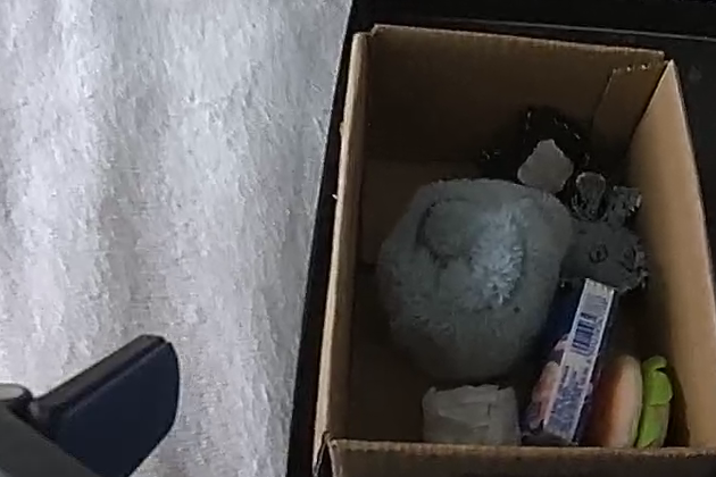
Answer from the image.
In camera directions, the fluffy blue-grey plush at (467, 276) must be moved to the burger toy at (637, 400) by 2.7 inches right, 2.0 inches down and 0.6 inches back.
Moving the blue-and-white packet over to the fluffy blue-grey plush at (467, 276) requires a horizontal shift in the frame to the left.
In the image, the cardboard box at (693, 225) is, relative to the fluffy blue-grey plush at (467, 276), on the right.
